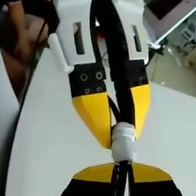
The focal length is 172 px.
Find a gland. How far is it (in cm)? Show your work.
Pixel: (124, 142)
Endpoints: (111, 142), (134, 142)
Apparent size = 134 − 111 = 23 px
Actual size ≈ 1.7 cm
Distance = focal length × actual size ÷ apparent size = 172 × 1.7 ÷ 23 = 12.7 cm
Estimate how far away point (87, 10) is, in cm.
12.8
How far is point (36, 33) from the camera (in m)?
0.84
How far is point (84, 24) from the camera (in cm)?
12.6
